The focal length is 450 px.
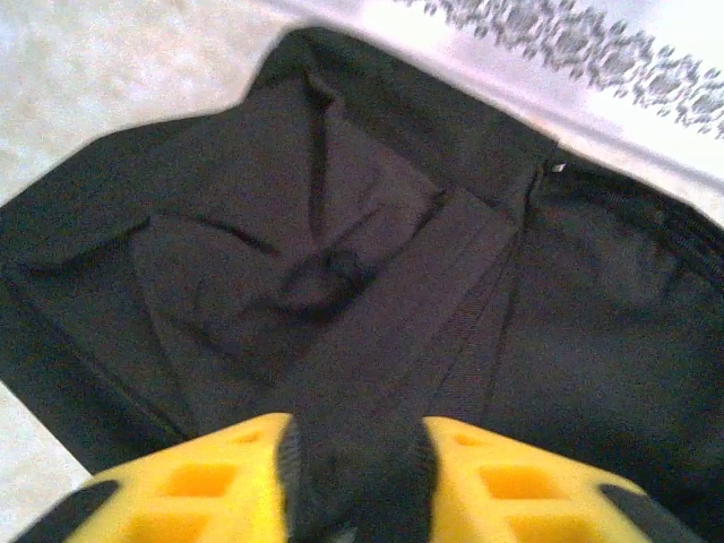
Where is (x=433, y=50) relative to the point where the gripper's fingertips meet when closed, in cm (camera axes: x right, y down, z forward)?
(8.9, -28.9, 40.7)

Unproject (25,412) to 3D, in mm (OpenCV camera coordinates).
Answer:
(-203, 85, 272)

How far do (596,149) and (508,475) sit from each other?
0.555m

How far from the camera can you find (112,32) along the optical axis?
1.290ft

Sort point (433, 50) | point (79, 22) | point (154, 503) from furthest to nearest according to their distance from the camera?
point (433, 50)
point (79, 22)
point (154, 503)

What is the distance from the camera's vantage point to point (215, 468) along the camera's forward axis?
0.234 feet

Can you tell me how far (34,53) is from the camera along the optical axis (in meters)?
0.364

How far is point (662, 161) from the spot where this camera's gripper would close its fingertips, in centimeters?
62.9

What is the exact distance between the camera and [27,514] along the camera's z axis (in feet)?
0.832

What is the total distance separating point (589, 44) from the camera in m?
0.461

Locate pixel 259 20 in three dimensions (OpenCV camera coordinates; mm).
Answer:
(-96, -258, 448)

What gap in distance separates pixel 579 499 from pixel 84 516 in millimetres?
66

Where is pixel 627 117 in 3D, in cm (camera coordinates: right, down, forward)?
(32.7, -18.9, 52.7)

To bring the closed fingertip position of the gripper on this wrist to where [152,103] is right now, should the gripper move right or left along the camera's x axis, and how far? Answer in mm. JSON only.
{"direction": "left", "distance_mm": 174}

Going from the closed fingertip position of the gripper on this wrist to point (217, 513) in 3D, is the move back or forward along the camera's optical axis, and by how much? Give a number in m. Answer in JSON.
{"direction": "back", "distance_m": 0.036}

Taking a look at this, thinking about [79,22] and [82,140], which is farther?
[79,22]

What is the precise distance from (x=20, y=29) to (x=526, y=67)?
1.608ft

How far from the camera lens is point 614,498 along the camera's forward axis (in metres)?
0.060

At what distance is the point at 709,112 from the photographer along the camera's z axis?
50.1 centimetres

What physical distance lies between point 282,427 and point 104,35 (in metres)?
0.440

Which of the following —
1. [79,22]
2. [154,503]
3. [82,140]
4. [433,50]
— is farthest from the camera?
[433,50]

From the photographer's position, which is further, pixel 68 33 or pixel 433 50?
pixel 433 50

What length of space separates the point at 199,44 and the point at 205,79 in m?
0.042

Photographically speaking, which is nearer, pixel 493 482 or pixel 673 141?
pixel 493 482

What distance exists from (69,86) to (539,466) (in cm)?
43.5

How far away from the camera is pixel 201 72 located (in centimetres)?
40.4

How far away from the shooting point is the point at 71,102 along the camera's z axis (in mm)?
357
